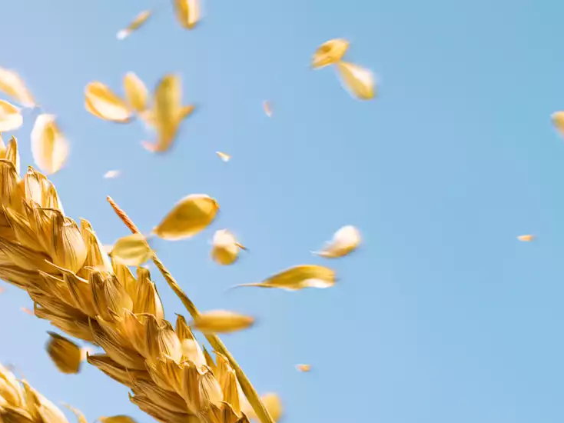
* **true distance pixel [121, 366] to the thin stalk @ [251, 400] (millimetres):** 17
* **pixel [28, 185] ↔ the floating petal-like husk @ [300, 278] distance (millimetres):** 41
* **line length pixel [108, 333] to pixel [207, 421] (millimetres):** 17
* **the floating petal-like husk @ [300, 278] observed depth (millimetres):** 125
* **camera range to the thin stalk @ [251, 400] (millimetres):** 105
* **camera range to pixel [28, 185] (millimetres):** 110
